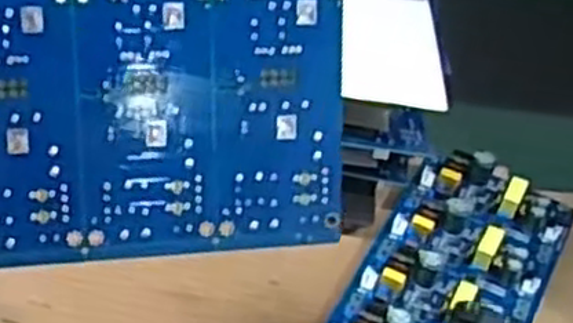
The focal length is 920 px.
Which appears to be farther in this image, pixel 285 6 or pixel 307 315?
pixel 307 315

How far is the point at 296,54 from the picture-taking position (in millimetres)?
342

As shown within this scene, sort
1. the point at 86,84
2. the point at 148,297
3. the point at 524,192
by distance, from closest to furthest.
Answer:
the point at 86,84
the point at 148,297
the point at 524,192

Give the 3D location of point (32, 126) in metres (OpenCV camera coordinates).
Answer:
(-0.090, -0.012, 0.320)

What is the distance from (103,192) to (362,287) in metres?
0.258

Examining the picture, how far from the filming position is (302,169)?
350 mm

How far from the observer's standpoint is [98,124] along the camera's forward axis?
32.7cm

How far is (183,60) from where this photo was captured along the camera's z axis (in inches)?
13.05

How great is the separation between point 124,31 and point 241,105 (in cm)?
5.1

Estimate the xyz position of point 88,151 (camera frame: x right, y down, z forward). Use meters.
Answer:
(-0.071, -0.004, 0.328)

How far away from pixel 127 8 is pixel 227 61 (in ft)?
0.134

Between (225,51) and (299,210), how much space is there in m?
0.067

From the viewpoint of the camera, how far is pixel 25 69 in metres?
0.316

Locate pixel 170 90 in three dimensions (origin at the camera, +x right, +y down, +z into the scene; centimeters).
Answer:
(-4.2, -2.6, 33.2)

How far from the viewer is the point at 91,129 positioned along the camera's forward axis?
0.326m

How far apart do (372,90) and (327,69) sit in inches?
9.45

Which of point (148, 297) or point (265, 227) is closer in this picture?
point (265, 227)

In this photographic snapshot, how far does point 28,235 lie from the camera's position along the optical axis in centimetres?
32.7

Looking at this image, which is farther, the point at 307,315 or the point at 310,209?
the point at 307,315

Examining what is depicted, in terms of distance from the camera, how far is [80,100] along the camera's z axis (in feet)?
1.059

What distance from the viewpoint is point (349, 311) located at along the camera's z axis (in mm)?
539

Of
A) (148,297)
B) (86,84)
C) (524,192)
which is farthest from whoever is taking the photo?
(524,192)

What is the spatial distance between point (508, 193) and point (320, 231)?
280 mm
